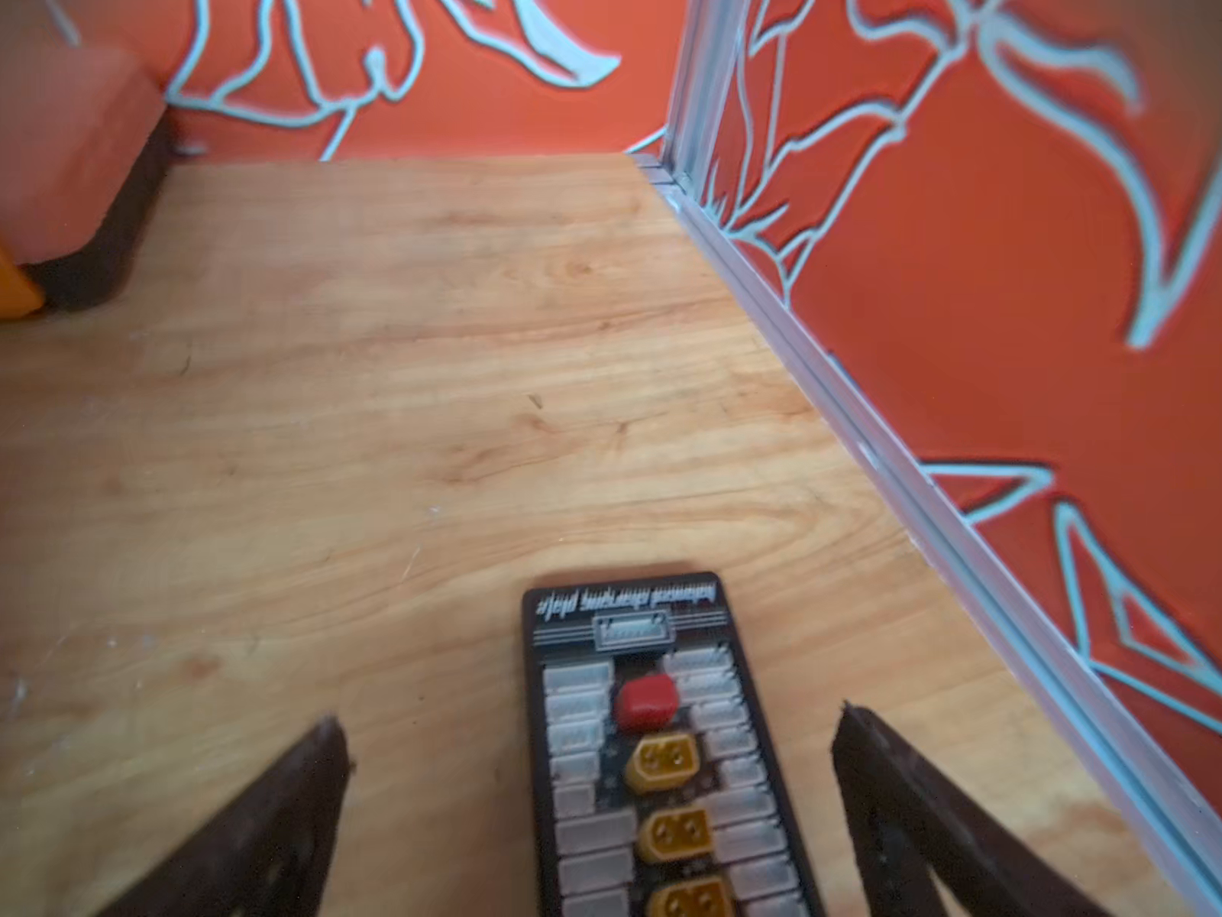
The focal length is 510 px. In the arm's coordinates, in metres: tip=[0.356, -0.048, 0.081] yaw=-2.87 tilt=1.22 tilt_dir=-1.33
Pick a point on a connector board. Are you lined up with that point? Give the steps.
Connector board: pixel (666, 823)
Where the gripper would land if lowered vertically: (577, 801)
Offset right in the picture: about 0.022 m
Offset up in the picture: about -0.004 m
Picture right, in the arm's axes = (cos(yaw), sin(yaw)) = (cos(-2.87), sin(-2.87)) = (-0.963, -0.268)
Picture up, in the arm's axes = (-sin(yaw), cos(yaw)) = (0.268, -0.963)
Move = offset right * picture right + offset up * picture up = 0.022 * (-0.963, -0.268) + (-0.004) * (0.268, -0.963) = (-0.022, -0.002) m
Goal = tip + move = (0.356, -0.048) + (-0.022, -0.002) = (0.334, -0.050) m
Length of the move = sqrt((-0.022)^2 + (-0.002)^2) = 0.022 m
Lined up (within 0.02 m)? 0.022 >= 0.02, so no
